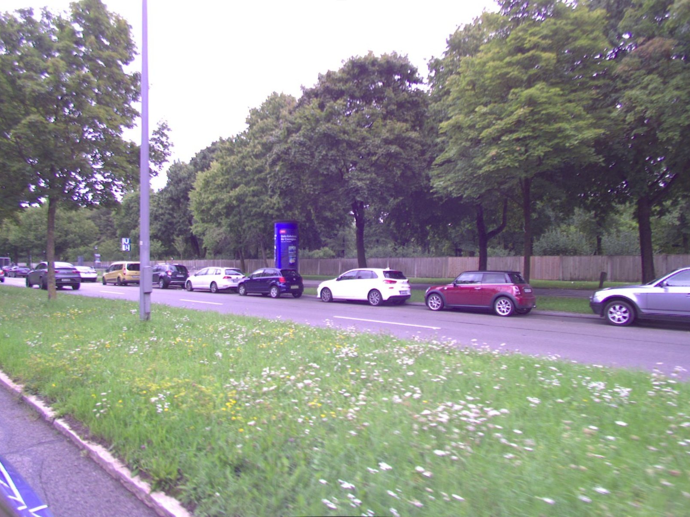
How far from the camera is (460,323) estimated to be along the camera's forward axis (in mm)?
11479

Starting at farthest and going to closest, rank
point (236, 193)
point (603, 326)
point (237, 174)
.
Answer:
1. point (237, 174)
2. point (236, 193)
3. point (603, 326)

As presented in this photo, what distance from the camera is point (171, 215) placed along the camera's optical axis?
6982cm

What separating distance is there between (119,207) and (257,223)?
681 inches

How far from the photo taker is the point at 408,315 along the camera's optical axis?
535 inches

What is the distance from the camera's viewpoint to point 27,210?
11.5 m

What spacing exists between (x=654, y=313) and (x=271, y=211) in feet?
73.6

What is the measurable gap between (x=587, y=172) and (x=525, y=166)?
444cm

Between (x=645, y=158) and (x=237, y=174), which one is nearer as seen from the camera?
(x=645, y=158)

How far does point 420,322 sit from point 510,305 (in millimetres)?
3522

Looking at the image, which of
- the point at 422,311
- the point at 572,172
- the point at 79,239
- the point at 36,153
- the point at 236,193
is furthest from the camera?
the point at 79,239

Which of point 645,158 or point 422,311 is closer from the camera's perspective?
point 422,311

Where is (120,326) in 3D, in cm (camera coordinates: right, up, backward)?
(-401, -118, -768)

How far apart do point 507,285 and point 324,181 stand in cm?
1061

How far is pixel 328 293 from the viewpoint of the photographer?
1841 centimetres

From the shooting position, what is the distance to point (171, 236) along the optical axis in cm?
7145

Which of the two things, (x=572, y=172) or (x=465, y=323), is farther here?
(x=572, y=172)

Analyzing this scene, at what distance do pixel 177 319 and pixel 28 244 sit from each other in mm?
73042

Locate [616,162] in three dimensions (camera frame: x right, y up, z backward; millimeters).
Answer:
(11230, 3866, -17826)

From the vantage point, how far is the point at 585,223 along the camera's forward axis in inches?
1956

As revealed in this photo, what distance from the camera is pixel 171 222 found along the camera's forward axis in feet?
229

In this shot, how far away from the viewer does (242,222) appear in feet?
99.8

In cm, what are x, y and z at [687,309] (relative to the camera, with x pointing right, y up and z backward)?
(829, -121, -1042)
